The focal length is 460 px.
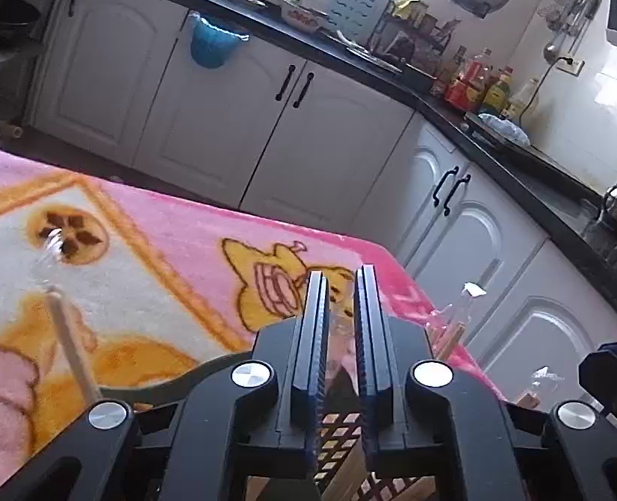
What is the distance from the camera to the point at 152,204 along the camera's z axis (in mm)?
550

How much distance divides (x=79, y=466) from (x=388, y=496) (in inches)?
9.28

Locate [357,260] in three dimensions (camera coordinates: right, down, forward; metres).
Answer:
(0.072, 0.015, 0.682)

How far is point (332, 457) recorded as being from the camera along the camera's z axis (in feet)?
0.895

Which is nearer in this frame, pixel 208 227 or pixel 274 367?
pixel 274 367

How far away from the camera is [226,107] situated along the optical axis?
142.5 centimetres

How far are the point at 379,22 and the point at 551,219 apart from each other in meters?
1.373

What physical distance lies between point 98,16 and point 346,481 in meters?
1.460

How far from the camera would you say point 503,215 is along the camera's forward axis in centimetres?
96.6

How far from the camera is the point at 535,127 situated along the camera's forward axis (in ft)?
5.501

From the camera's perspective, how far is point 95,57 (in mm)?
1284

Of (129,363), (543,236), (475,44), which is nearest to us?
(129,363)

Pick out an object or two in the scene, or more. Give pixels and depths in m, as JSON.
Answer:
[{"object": "basket", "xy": [351, 458], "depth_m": 0.256}]

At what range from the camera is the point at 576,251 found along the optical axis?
0.725m

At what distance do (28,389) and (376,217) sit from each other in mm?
1361

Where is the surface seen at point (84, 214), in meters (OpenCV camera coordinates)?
(-0.247, -0.032, 0.465)

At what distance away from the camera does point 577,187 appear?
45.94 inches

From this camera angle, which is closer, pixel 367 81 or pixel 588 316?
pixel 588 316
